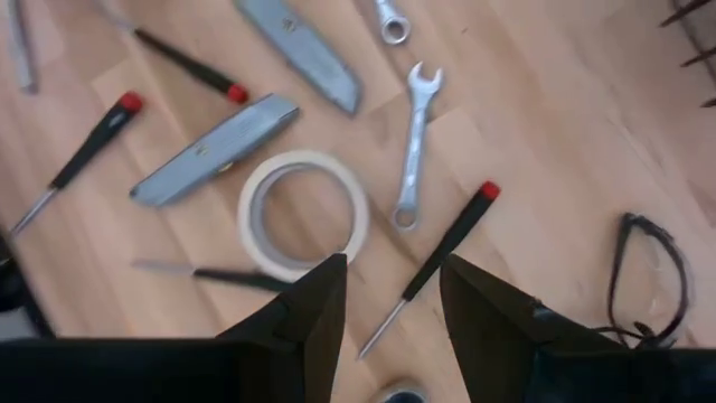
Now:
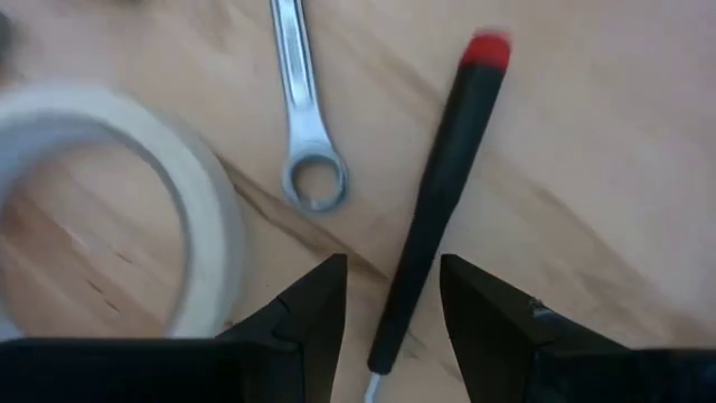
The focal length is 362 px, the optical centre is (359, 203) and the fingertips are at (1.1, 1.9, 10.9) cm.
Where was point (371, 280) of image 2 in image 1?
[413, 263]
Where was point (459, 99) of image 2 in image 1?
[470, 207]
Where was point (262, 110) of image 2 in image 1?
[391, 181]
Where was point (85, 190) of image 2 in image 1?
[310, 192]
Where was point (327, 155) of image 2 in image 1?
[412, 209]
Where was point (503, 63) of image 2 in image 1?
[494, 197]
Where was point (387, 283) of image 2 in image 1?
[419, 267]
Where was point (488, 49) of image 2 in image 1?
[489, 190]
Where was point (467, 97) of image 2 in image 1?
[475, 206]
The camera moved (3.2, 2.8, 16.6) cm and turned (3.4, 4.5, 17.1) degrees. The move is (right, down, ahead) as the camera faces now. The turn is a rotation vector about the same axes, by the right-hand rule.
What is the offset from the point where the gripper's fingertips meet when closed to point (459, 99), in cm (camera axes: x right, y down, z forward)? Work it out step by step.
Same point in image 1: (470, 207)
Lens distortion: small
Without the rotation = (470, 207) rotated by (-3.4, -4.5, -17.1) degrees = (439, 200)
Disparity in y = 200 - 99 = 101 px
Pixels from centre = 200 - 203 = -3 px
Depth = (focal length · move down - pixels from centre · move ahead) / disparity = (362 · 2.8 - (-3) · 16.6) / 101 = (1013.6 - (-49.8)) / 101 = 1063.4 / 101 = 10.5 cm
Right of the camera = (x - centre x) · depth / focal length = (459 - 359) · 10.5 / 362 = 2.9 cm
Down from the camera = (y - centre y) · depth / focal length = (99 - 203) · 10.5 / 362 = -3.0 cm
Offset = (right, down, depth) - fingertips = (2.9, -3.0, 10.5) - (1.1, 1.9, 10.9) = (1.8, -4.9, -0.4) cm
Would closing now pinch that exact spot? no
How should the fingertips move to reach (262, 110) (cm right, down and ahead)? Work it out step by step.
Same point in image 1: (391, 181)
Lens distortion: small
Without the rotation = (391, 181) rotated by (-3.4, -4.5, -17.1) degrees = (358, 198)
Disparity in x = 358 - 262 = 96 px
Pixels from centre = 358 - 359 = -1 px
Depth = (focal length · move right - pixels from centre · move ahead) / disparity = (362 · 3.2 - (-1) · 16.6) / 96 = (1158.4 - (-16.6)) / 96 = 1175 / 96 = 12.2 cm
Right of the camera = (x - centre x) · depth / focal length = (262 - 359) · 12.2 / 362 = -3.3 cm
Down from the camera = (y - centre y) · depth / focal length = (110 - 203) · 12.2 / 362 = -3.1 cm
Offset = (right, down, depth) - fingertips = (-3.3, -3.1, 12.2) - (1.1, 1.9, 10.9) = (-4.4, -5.0, 1.3) cm
Would closing now pinch that exact spot? no
